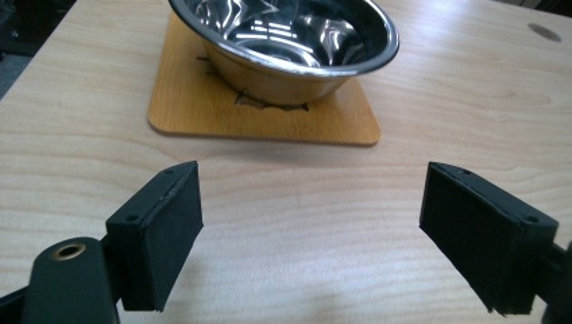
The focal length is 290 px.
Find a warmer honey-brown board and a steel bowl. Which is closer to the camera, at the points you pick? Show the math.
Warmer honey-brown board: at (196, 110), depth ≈ 16.7 cm
Steel bowl: at (289, 46), depth ≈ 22.1 cm
Compare the depths: 16.7 < 22.1
Closer to the camera: warmer honey-brown board
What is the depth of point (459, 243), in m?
0.082
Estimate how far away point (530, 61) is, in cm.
33.5
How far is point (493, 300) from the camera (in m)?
0.071
